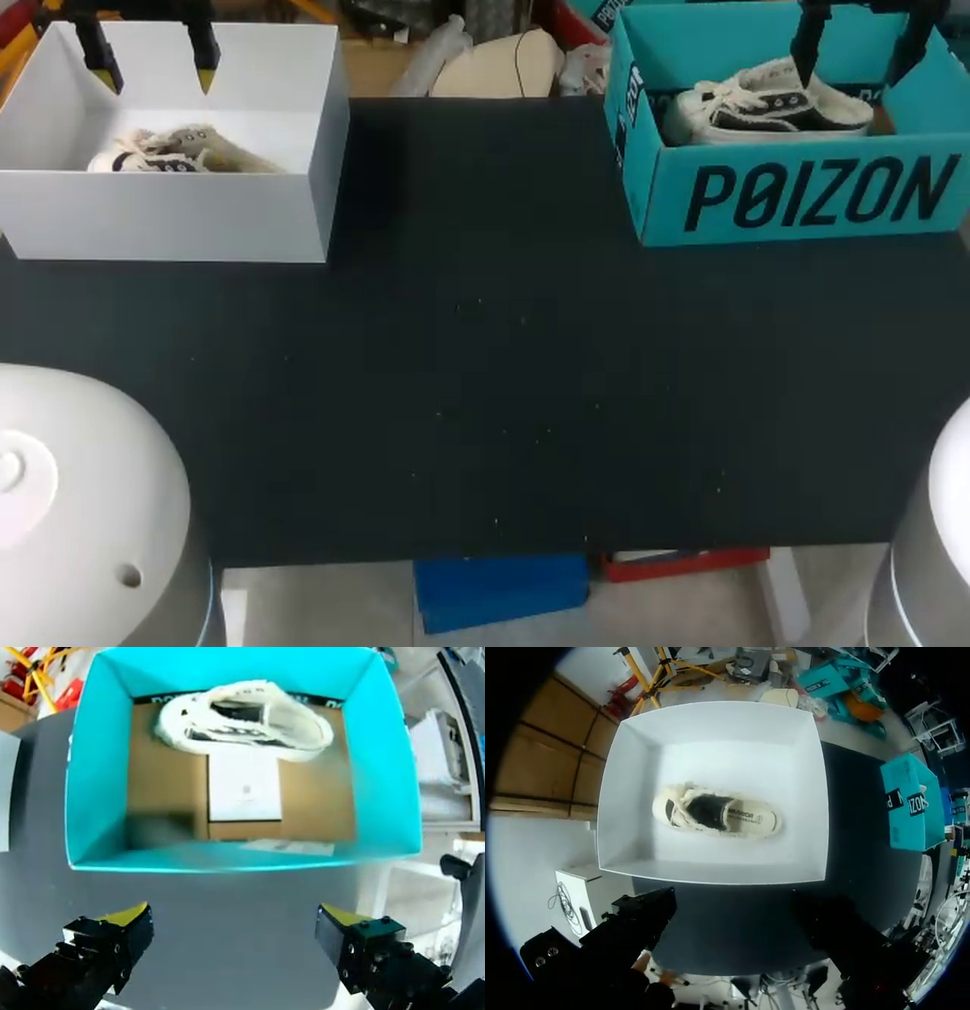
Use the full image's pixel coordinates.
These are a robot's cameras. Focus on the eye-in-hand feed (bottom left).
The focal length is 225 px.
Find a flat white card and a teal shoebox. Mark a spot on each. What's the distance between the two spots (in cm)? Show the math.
Flat white card: at (245, 786), depth ≈ 34.6 cm
Teal shoebox: at (93, 770), depth ≈ 23.4 cm
Offset across the image ≈ 19.3 cm
Depth offset = 34.6 − 23.4 = 11.2 cm
Total distance = √(offset across the image² + depth offset²) = √(19.3² + 11.2²) = 22.3 cm
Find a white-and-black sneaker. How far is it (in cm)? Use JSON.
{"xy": [246, 715], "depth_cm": 29.1}
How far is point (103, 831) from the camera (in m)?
0.26
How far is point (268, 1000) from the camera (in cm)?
35.2
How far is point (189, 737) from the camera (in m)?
0.29
